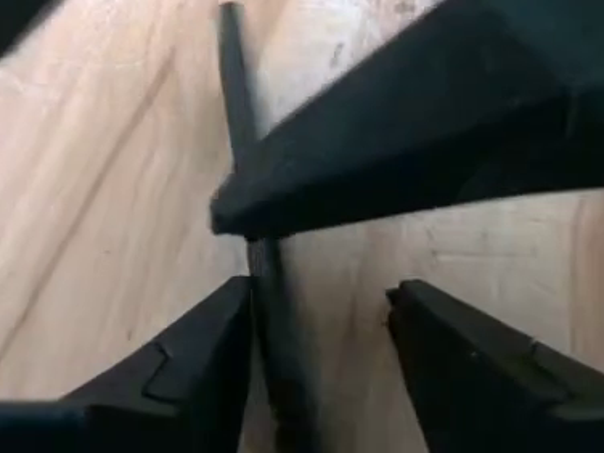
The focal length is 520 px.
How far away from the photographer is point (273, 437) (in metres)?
0.083

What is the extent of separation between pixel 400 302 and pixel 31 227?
6.7 centimetres

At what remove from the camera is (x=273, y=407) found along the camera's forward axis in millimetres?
84

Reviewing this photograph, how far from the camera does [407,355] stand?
94 mm

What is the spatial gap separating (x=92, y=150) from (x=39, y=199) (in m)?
0.013

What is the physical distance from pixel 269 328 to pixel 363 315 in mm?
16

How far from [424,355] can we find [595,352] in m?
0.029

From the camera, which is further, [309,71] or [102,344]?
[309,71]

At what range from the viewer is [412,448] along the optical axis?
0.086 meters

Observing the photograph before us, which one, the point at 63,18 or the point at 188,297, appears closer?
the point at 188,297

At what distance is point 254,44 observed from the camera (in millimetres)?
106

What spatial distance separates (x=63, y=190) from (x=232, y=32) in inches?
1.85

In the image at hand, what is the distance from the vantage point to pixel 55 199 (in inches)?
3.46

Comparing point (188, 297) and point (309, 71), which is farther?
point (309, 71)

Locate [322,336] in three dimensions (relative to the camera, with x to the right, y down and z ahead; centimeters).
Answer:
(0.3, 1.8, 8.8)

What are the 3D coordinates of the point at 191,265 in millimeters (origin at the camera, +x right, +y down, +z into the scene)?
(-19, 7, 87)

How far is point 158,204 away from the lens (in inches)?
3.53

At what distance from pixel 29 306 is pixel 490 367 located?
6.9 cm

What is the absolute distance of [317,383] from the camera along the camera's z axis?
0.280 ft

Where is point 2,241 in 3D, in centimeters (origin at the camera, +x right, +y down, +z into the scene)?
(-5.0, 0.3, 8.4)

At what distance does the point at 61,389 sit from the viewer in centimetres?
7.8
